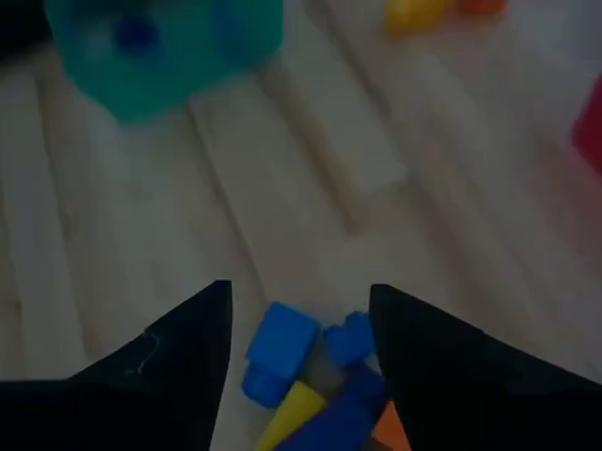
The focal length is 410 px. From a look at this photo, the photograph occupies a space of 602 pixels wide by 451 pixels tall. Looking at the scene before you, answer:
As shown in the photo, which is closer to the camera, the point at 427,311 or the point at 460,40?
the point at 427,311

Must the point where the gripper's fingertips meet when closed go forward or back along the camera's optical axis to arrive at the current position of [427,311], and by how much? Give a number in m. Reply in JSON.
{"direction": "back", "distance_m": 0.022}

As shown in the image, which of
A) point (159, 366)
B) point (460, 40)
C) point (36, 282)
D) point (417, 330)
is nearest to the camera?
point (159, 366)

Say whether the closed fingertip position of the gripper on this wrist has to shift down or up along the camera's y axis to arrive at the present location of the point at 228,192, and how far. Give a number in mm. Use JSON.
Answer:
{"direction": "up", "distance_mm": 45}

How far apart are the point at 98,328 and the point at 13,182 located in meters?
0.169

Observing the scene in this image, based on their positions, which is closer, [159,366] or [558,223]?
[159,366]

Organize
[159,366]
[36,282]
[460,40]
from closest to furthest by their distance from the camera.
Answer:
[159,366] → [36,282] → [460,40]

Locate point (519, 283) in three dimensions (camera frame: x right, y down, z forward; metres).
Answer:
(0.138, 0.037, 0.270)

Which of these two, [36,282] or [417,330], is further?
[36,282]

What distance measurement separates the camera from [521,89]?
322mm

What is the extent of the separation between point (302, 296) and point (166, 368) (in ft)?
0.733

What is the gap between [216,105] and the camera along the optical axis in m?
0.347

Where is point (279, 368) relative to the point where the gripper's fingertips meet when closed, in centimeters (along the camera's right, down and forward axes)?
(-1.4, 6.5, 12.6)

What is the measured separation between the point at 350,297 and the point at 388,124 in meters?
0.139

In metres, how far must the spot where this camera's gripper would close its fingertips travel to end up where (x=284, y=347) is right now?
0.141

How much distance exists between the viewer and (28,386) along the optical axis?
33mm

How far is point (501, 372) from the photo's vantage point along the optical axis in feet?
0.206

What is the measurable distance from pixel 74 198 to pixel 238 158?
14.5 centimetres

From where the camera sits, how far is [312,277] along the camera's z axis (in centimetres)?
28.4

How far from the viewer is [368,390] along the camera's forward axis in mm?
236

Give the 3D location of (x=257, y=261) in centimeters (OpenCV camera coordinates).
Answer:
(-3.2, 2.6, 29.2)

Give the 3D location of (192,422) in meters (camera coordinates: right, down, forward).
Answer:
(-0.019, 0.034, 0.068)

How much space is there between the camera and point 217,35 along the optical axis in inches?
12.16

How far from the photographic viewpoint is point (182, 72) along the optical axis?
1.059ft

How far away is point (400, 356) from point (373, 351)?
0.508 ft

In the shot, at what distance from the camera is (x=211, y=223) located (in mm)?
307

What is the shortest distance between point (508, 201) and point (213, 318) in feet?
0.873
